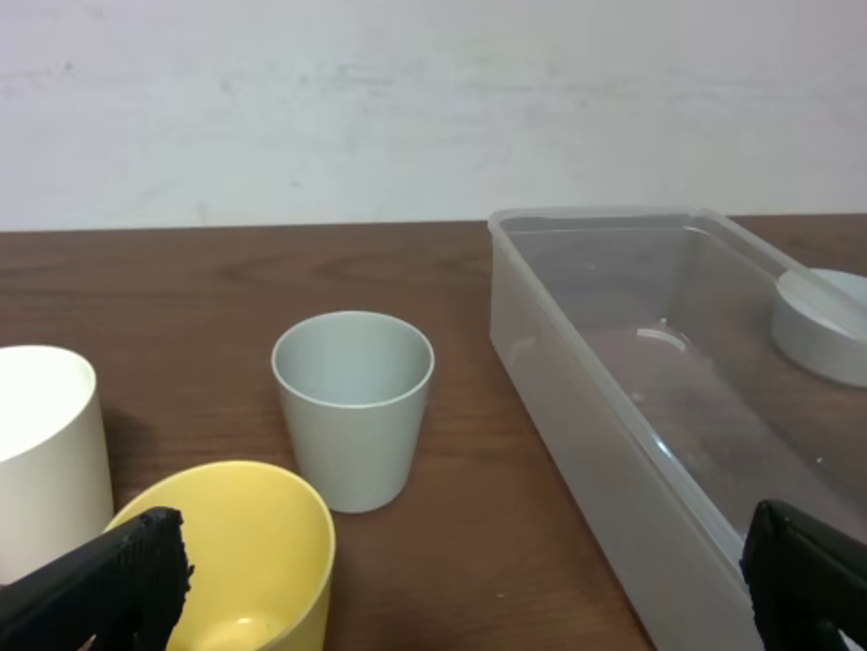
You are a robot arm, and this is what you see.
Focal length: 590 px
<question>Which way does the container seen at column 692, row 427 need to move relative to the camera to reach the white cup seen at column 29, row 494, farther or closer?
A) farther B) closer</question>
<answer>B) closer</answer>
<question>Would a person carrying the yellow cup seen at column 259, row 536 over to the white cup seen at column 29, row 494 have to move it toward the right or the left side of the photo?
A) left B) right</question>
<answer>A) left</answer>
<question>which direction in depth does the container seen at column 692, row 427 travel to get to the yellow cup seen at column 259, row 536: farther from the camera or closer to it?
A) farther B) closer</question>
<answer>B) closer</answer>
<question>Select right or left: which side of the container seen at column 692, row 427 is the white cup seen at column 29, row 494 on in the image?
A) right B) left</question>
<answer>B) left</answer>
